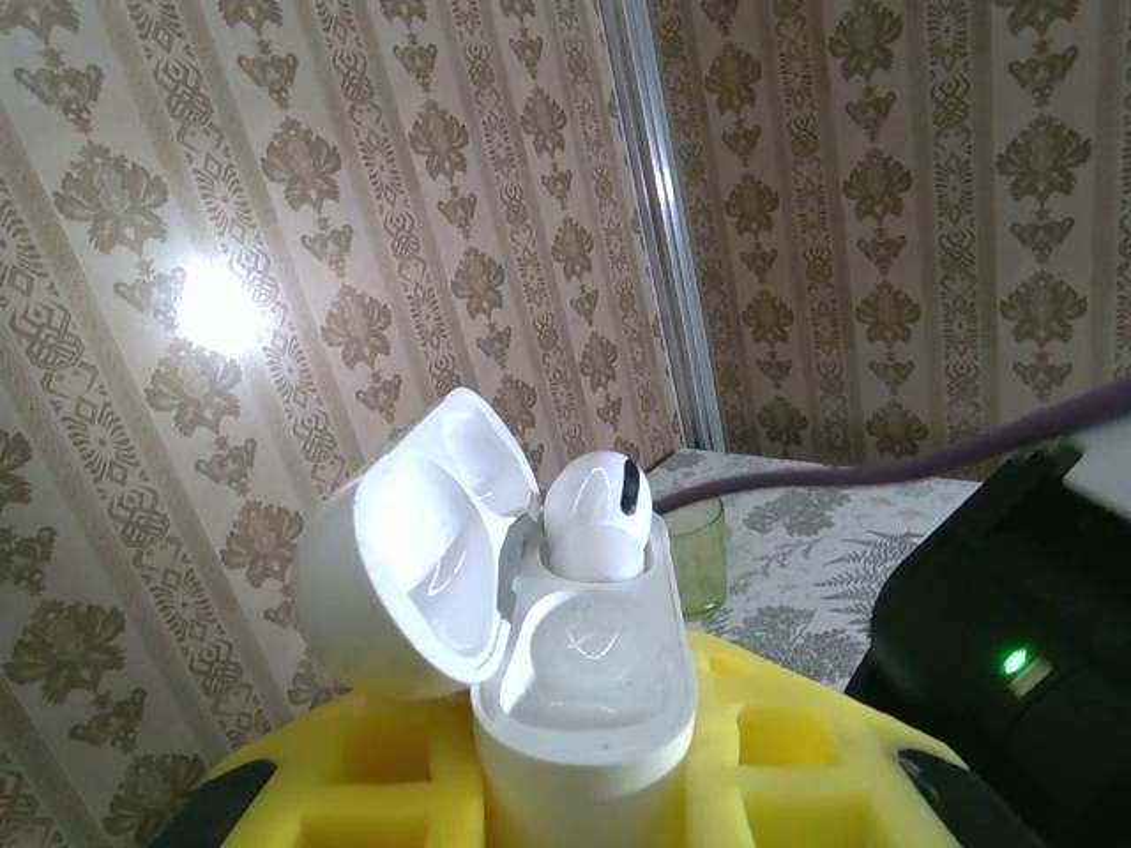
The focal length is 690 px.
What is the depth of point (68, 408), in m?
0.456
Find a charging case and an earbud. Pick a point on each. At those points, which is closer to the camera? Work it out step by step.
Charging case: pixel (426, 592), depth: about 6.3 cm
Earbud: pixel (598, 502), depth: about 9.2 cm
Comparison: 6.3 < 9.2
Closer to the camera: charging case
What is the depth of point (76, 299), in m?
0.455
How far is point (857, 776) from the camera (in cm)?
5.7
